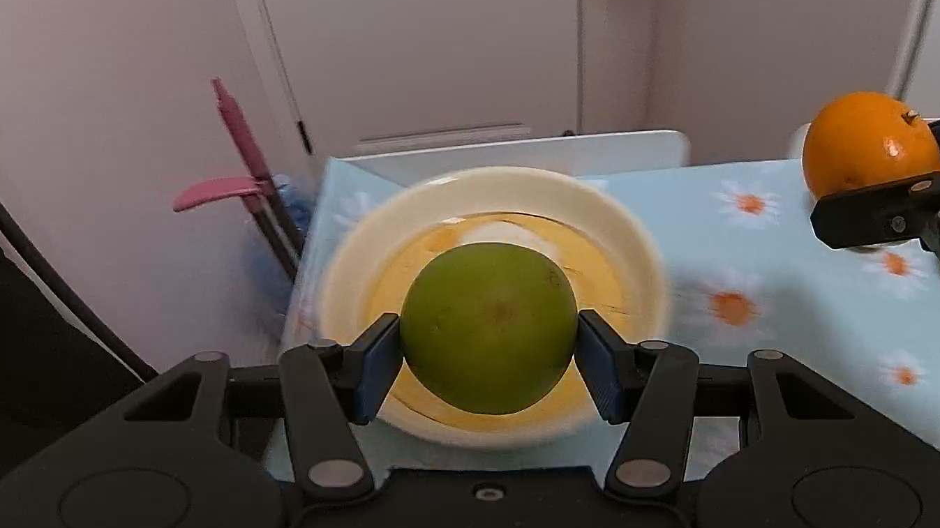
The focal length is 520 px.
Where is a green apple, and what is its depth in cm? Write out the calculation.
Pixel: (490, 315)
Edges: (400, 328), (576, 328)
Span in pixels = 576 − 400 = 176 px
True span ≈ 4.7 cm
Depth = focal length × true span / span in pixels = 520 × 4.7 / 176 = 13.9 cm
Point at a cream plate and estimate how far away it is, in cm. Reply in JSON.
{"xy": [584, 224], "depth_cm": 34.9}
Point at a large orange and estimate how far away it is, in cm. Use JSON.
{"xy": [867, 139], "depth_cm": 13.9}
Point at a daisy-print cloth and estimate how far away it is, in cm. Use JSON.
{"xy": [874, 319], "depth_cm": 28.1}
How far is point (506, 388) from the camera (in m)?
0.128
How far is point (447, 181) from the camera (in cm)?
36.5
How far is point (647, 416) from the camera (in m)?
0.076
